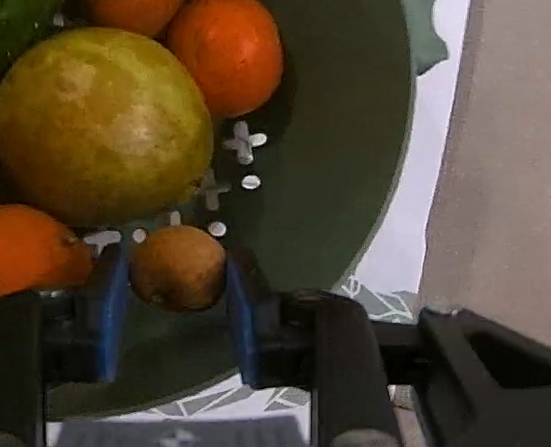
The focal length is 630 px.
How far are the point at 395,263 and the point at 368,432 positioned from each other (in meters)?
0.194

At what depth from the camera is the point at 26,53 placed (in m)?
0.174

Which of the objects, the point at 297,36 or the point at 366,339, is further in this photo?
the point at 297,36

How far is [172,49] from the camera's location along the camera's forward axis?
0.669ft

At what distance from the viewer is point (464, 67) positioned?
0.280 meters

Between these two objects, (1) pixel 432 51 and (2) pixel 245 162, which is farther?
(2) pixel 245 162

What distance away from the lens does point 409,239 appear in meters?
0.259

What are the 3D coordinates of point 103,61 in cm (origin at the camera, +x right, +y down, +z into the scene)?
(-4.8, -4.5, 16.8)

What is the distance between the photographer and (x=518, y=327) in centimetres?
28.4

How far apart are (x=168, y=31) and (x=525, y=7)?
0.194m

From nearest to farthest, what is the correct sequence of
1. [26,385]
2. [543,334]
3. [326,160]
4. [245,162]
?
[26,385] → [326,160] → [245,162] → [543,334]

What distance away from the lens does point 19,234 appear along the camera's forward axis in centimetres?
16.1

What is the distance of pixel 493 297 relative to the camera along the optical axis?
27.9cm

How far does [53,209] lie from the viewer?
17.2cm

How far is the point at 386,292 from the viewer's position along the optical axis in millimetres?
252

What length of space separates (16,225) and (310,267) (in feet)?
0.261

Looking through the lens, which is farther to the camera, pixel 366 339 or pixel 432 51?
pixel 432 51

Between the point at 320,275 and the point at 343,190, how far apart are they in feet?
0.094

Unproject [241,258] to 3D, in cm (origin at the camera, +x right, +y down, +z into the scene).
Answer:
(-0.7, 0.8, 14.0)

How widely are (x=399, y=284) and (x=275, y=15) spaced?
0.380 ft

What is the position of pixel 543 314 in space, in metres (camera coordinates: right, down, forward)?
(0.129, 0.047, 0.286)

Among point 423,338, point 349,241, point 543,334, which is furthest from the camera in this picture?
point 543,334
